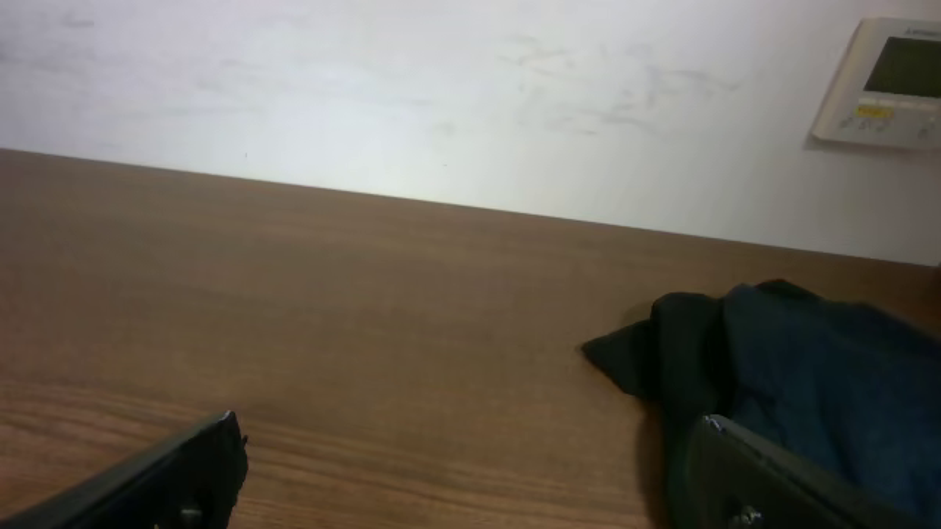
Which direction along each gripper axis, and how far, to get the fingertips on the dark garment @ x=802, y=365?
8.5 in to the right, 4.5 in down, 7.0 in forward
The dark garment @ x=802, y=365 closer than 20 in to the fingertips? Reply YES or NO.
YES
